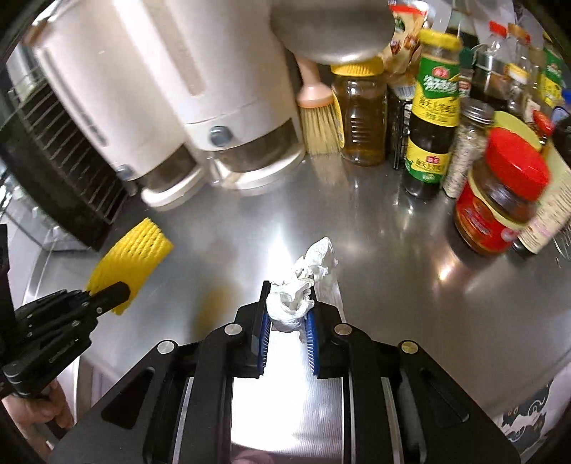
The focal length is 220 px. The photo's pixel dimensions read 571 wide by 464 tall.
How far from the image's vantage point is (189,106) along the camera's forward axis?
0.190m

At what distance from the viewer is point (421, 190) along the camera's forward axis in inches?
8.28

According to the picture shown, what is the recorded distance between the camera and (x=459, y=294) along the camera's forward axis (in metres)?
0.153

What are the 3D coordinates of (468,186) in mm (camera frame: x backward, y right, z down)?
(-144, 167, -44)

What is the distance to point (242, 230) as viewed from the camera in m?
0.258

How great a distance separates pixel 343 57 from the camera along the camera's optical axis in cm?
15.7

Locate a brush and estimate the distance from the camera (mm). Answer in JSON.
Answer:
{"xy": [317, 118], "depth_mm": 254}

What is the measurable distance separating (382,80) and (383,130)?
0.063 metres

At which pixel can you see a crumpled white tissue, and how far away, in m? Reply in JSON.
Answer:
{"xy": [299, 289], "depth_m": 0.101}

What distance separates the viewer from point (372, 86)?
0.180 m

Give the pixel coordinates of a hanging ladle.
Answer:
[331, 28]

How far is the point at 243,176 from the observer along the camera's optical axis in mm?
294

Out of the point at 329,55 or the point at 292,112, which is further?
the point at 292,112

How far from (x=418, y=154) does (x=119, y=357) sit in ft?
1.415

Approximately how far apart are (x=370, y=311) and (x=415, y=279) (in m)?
0.054

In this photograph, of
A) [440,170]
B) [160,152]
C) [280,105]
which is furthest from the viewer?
[160,152]

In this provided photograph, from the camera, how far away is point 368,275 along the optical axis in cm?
19.2

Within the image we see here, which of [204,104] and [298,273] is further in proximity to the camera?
[204,104]

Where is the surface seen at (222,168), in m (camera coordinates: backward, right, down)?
(-0.311, -0.094, -0.099)

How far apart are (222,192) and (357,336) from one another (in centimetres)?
28.2
